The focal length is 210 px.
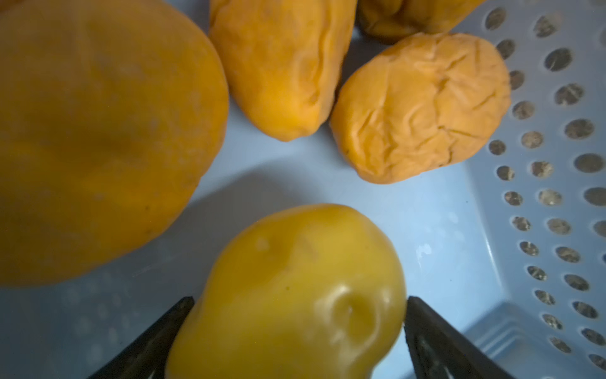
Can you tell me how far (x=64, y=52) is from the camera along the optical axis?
0.147ft

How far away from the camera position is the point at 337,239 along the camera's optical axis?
0.067 m

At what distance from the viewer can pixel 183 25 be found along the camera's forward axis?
0.201ft

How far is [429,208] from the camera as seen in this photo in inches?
5.22

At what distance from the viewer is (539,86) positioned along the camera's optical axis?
96 millimetres

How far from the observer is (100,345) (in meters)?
0.091

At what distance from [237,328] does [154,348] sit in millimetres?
35

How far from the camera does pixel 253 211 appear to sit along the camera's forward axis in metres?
0.109

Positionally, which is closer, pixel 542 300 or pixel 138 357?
pixel 138 357

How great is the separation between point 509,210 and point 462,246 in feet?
0.103

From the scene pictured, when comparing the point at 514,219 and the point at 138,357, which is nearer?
the point at 138,357

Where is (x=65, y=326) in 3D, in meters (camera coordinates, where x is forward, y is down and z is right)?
(0.088, 0.054, -0.098)

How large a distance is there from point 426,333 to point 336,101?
9.2 cm

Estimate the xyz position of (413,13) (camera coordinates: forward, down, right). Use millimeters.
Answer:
(89, -69, 48)

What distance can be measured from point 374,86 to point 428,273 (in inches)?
4.46

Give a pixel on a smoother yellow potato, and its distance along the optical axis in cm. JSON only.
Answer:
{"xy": [295, 278], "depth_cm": 6.1}

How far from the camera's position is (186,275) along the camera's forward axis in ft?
0.331

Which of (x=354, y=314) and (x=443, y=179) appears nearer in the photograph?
(x=354, y=314)
